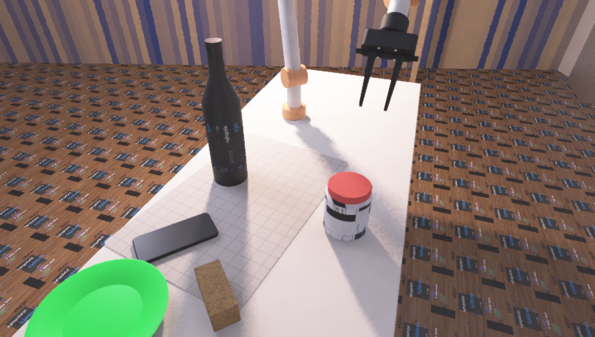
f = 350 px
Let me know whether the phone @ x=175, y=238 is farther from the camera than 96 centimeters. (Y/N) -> N
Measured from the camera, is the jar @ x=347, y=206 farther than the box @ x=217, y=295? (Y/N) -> Y
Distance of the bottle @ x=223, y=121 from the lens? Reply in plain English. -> Maybe 66.5 centimeters.
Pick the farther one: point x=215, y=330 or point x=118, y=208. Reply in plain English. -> point x=118, y=208
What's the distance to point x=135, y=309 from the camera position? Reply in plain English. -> The depth is 51.9 centimeters.
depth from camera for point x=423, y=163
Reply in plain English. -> Roughly 192.4 centimeters from the viewpoint.
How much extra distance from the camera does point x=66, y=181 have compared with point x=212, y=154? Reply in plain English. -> The gap is 105.0 centimeters.
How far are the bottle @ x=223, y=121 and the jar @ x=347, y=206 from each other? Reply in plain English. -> Just about 28.5 centimeters.
